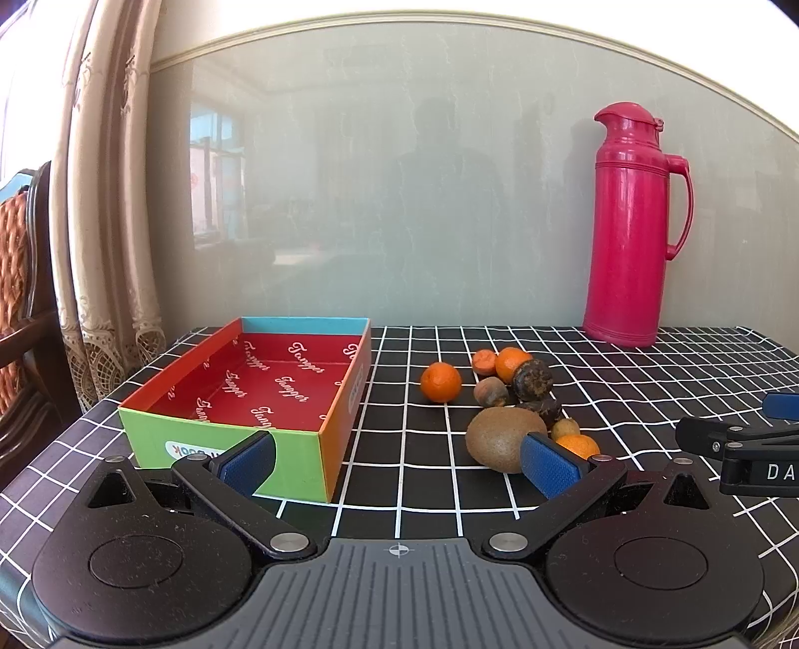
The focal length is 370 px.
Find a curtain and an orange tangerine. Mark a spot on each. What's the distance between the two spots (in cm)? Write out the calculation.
Curtain: at (100, 200), depth: about 45.3 cm
Orange tangerine: at (441, 382), depth: about 35.3 cm
Gap across the image: about 62.4 cm
Depth gap = 45.3 - 35.3 = 10.0 cm
Total distance = sqrt(gap across the image^2 + depth gap^2) = sqrt(62.4^2 + 10.0^2) = 63.2 cm
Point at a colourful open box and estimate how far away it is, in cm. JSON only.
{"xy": [260, 395], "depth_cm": 36.8}
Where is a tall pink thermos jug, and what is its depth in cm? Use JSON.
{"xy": [632, 225], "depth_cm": 45.7}
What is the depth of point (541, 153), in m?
0.531
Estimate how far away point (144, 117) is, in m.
0.453
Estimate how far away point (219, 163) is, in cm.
55.2
